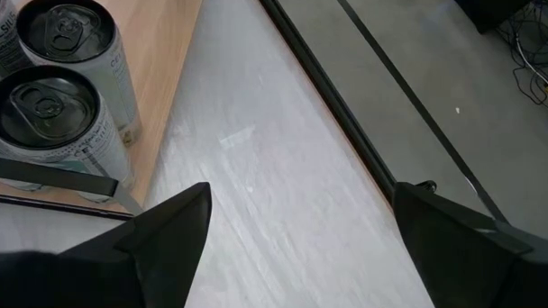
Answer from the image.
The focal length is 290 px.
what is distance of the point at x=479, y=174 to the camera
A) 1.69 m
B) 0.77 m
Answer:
A
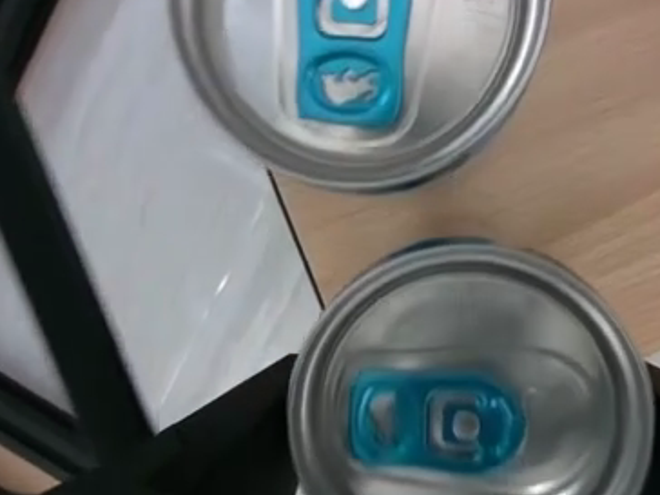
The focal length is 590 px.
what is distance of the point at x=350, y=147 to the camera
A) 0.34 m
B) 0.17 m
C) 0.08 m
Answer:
C
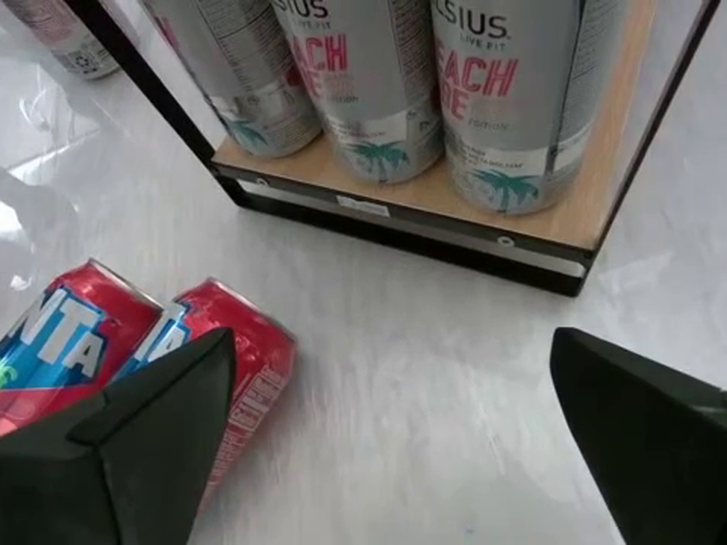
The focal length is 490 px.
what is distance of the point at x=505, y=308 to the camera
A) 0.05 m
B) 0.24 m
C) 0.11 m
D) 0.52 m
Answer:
B
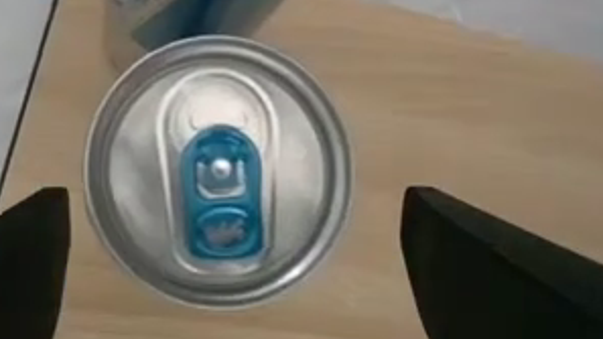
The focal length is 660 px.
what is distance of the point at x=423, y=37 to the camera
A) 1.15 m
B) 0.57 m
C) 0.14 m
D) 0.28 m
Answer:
D
